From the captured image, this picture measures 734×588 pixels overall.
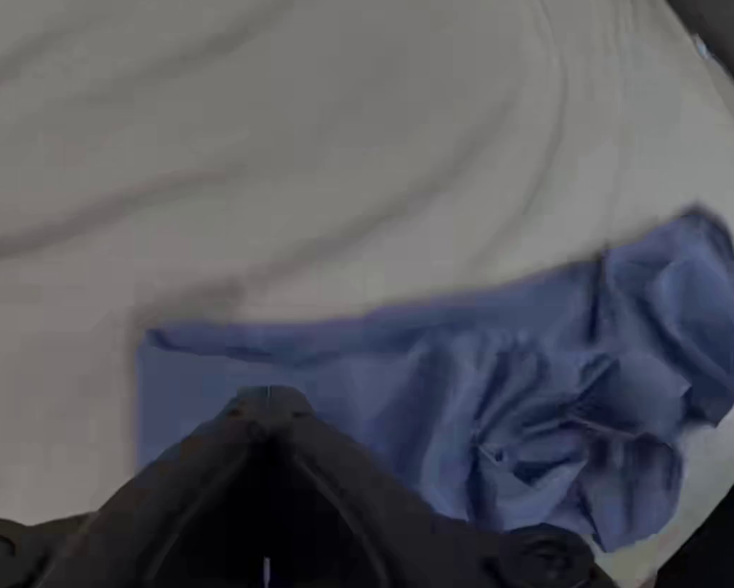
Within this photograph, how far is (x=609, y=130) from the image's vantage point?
0.322m

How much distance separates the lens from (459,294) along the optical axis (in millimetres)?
213

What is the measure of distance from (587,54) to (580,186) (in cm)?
22.4

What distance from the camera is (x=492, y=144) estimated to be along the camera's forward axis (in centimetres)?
26.3

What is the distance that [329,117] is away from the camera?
0.231m

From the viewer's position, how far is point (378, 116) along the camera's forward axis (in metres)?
0.242

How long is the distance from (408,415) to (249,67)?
0.230 metres

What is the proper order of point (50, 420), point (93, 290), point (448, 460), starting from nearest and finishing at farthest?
point (50, 420) → point (93, 290) → point (448, 460)

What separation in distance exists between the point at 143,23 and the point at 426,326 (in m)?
0.286

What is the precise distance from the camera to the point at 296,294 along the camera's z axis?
0.619ft

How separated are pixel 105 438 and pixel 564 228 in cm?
28.6

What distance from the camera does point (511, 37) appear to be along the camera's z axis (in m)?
0.331

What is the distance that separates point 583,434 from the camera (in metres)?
0.211

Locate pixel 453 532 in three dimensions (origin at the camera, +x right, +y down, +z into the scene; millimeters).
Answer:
(17, 42, 64)

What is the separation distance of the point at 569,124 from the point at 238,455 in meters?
0.344

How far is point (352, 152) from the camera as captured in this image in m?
0.226

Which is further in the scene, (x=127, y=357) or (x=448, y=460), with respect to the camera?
(x=448, y=460)

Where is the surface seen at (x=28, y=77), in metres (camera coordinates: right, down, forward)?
(-0.226, -0.141, 0.177)

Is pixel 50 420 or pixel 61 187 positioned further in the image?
pixel 61 187

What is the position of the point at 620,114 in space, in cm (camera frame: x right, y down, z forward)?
(26.9, -16.1, 34.1)

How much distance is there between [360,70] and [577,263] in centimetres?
19.7

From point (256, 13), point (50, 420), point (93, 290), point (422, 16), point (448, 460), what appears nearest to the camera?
point (50, 420)

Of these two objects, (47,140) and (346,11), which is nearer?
(47,140)
